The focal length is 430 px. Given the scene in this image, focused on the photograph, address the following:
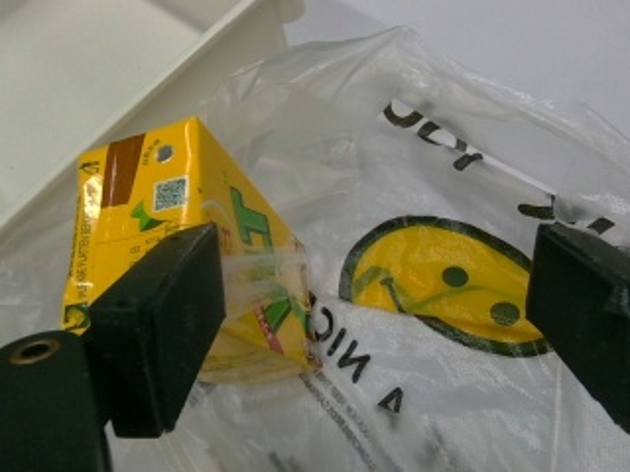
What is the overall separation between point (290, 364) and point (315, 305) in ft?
0.13

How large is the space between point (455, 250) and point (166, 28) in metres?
0.27

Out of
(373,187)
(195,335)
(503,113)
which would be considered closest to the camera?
(195,335)

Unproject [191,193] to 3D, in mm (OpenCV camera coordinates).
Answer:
(-33, -12, 121)

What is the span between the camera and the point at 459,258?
20.0 cm

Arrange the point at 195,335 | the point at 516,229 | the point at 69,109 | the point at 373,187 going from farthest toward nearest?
the point at 69,109
the point at 373,187
the point at 516,229
the point at 195,335

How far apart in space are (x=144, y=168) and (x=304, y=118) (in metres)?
0.08

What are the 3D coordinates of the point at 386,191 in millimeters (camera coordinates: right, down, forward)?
(38, -23, 224)

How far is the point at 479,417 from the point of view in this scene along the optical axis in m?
0.17

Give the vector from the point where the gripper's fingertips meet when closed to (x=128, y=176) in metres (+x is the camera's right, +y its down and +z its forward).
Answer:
(-0.072, -0.024, 0.018)

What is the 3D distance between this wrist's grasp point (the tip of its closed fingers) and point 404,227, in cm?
10.7

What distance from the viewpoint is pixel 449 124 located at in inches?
8.64

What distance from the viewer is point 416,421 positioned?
17.9 cm

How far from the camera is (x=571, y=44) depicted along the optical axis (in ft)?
0.75

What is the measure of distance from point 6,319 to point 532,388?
20.6 centimetres

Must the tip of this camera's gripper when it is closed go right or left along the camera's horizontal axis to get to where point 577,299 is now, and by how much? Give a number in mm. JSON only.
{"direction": "right", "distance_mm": 31}

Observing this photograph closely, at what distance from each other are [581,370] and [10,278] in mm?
188

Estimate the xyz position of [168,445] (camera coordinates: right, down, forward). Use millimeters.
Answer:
(-66, 95, 200)

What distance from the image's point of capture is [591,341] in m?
0.07

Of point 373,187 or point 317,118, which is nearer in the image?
point 317,118

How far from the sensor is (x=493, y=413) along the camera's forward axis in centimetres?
17.2

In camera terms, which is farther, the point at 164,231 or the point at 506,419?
the point at 506,419

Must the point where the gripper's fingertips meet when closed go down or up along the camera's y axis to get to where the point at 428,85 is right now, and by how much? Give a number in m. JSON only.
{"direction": "up", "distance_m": 0.069}

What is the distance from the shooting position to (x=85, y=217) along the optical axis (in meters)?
0.13

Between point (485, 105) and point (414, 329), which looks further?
point (414, 329)

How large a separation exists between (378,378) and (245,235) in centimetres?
9.2

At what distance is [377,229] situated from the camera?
21.8 cm
